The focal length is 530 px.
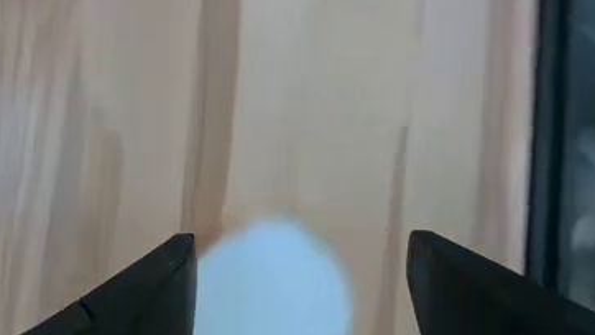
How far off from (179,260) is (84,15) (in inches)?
5.64

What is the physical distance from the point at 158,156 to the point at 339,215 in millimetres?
75

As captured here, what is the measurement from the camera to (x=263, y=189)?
0.688ft

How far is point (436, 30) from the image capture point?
0.23 metres

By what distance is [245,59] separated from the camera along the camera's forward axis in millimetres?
209

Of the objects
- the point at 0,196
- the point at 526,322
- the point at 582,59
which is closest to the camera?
the point at 526,322

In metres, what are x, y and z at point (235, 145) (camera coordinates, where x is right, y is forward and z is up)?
(-0.025, 0.208, 0.009)

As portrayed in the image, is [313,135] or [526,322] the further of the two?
[313,135]

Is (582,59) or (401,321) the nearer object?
(401,321)

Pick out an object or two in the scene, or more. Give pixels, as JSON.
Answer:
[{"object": "white cap", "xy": [270, 307]}]

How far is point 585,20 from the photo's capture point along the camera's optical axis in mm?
245

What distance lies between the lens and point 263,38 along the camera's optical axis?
0.21m

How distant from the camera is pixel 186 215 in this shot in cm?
20.3

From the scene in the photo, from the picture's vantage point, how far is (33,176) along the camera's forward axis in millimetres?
191

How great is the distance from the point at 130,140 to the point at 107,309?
138 millimetres

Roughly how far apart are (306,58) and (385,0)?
0.138ft

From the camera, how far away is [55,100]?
0.19 m

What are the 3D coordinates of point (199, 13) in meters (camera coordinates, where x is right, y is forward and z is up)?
(-0.039, 0.206, 0.060)
